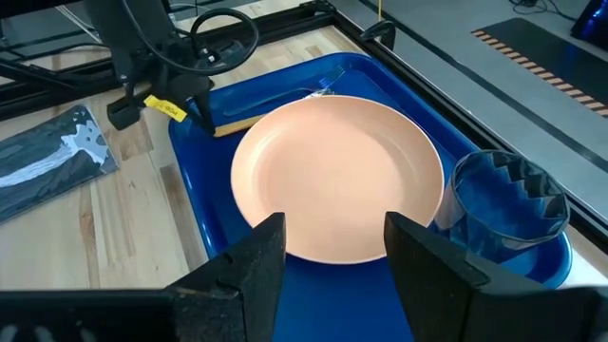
To swap the fork located at (328,80) and the cup located at (482,204), which way should someone at the camera slide the cup located at (482,204), right or left?
Options: right | left
left
A vertical partition drawn in the image halfway between the fork located at (328,80) and the cup located at (482,204) splits the picture in two. Which part holds the cup located at (482,204): right or left?
Options: right | left
right
